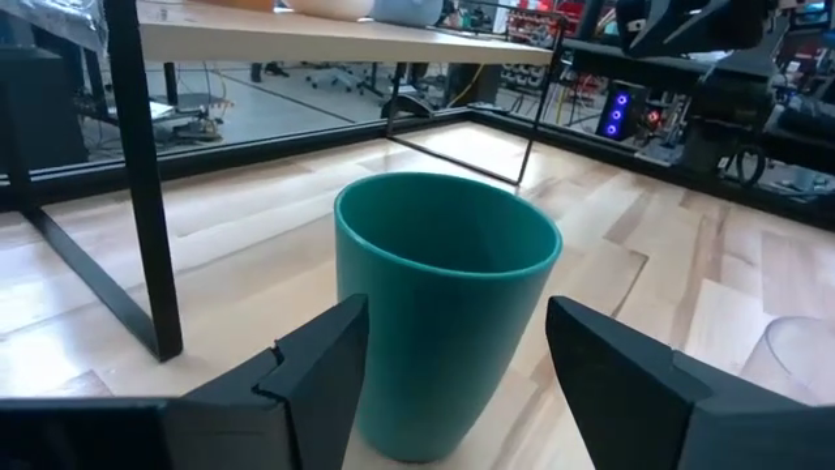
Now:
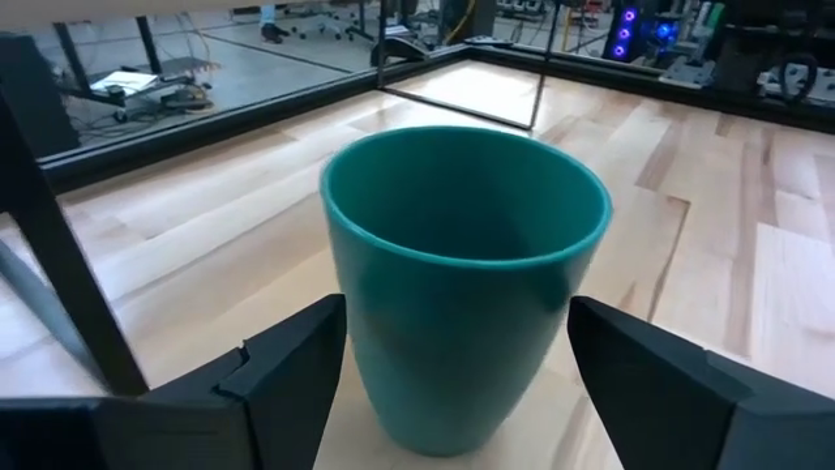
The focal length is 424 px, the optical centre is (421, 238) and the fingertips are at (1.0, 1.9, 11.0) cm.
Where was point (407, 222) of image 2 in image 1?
[403, 242]
